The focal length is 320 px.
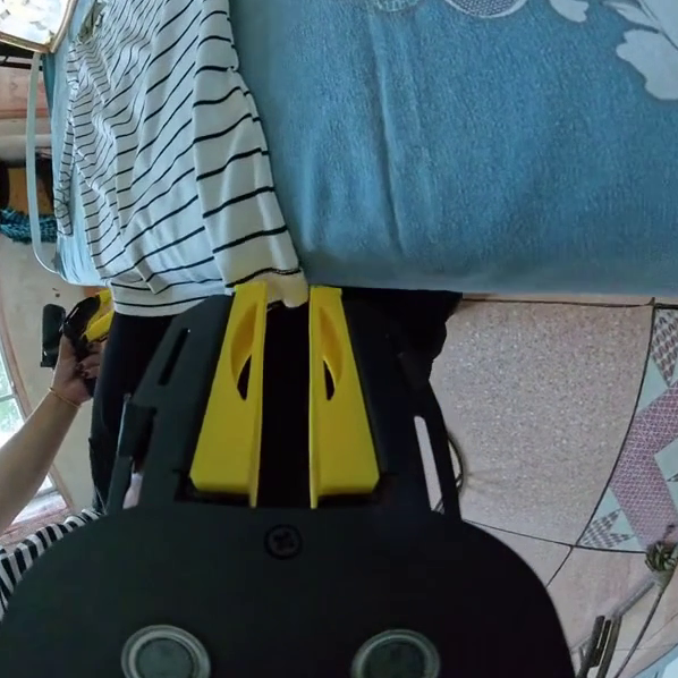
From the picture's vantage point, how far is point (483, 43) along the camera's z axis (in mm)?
86

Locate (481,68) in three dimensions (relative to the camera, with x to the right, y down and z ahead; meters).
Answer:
(0.062, -0.102, 0.092)

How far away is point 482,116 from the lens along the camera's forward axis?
0.100 meters

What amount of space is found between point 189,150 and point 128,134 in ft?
0.601

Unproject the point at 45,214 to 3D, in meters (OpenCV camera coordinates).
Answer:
(-2.229, -0.907, 1.618)

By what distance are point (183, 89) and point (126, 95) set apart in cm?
18.1

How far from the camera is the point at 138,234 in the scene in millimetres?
281

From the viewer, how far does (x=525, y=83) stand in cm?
8.5

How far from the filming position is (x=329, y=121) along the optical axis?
137 millimetres

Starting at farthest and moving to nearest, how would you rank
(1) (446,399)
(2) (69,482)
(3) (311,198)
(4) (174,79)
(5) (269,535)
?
(2) (69,482) > (1) (446,399) > (4) (174,79) > (3) (311,198) > (5) (269,535)

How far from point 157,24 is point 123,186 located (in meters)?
0.204

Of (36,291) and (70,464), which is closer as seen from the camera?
(36,291)

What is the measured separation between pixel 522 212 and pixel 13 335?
3.657 meters

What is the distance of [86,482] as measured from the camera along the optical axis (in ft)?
8.891

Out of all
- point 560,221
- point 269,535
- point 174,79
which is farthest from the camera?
point 174,79

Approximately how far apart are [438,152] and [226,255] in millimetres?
132

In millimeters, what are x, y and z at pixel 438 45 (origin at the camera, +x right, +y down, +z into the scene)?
(49, -119, 96)

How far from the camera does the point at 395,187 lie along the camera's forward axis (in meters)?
0.134

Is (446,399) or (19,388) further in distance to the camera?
(19,388)

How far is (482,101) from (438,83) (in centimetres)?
2.1

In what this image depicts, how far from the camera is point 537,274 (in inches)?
4.97

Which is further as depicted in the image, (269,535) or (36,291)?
(36,291)

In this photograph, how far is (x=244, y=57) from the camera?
0.153 meters
